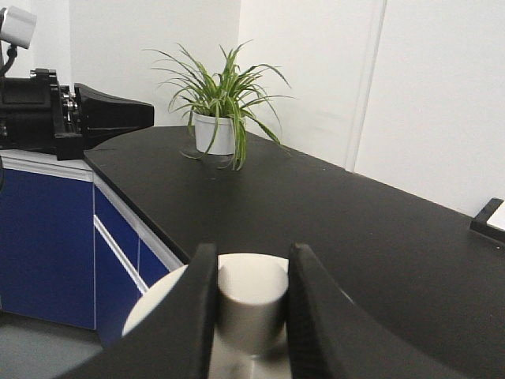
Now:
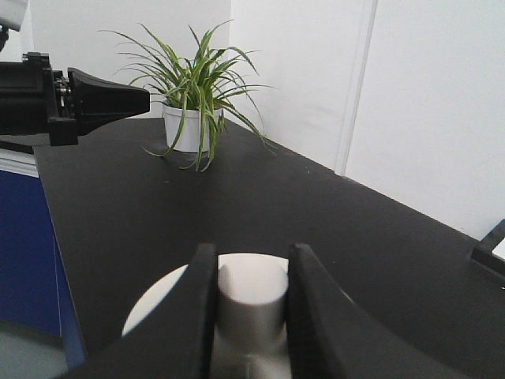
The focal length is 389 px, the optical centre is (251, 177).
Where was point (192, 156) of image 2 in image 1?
[223, 158]
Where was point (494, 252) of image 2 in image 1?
[488, 222]
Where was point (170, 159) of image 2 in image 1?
[205, 161]
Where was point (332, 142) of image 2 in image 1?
[342, 144]
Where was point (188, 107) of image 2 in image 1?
[220, 115]
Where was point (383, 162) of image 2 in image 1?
[389, 158]
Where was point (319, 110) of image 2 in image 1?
[329, 117]
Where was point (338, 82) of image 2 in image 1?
[346, 93]
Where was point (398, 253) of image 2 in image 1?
[416, 227]
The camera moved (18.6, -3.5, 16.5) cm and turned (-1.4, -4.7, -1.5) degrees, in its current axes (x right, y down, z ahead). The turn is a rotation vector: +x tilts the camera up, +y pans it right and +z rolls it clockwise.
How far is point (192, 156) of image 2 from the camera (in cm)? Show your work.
In image 1: (223, 158)
Lens distortion: small
Without the rotation = (223, 158) rotated by (1.4, 4.7, 1.5) degrees = (256, 148)
Parallax in x = 256 - 192 = 64 px
Pixels from centre = 256 - 251 = 5 px
Depth = (focal length × move right - pixels from centre × move ahead) / parallax = (389 × 18.6 - 5 × 16.5) / 64 = (7235.4 - 82.5) / 64 = 7152.9 / 64 = 111.8 cm
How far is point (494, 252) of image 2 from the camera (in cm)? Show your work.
In image 1: (488, 222)
Lens distortion: small
Without the rotation = (488, 222) rotated by (1.4, 4.7, 1.5) degrees = (532, 222)
Parallax in x = 532 - 494 = 38 px
Pixels from centre = 532 - 251 = 281 px
Depth = (focal length × move right - pixels from centre × move ahead) / parallax = (389 × 18.6 - 281 × 16.5) / 38 = (7235.4 - 4636.5) / 38 = 2598.9 / 38 = 68.4 cm
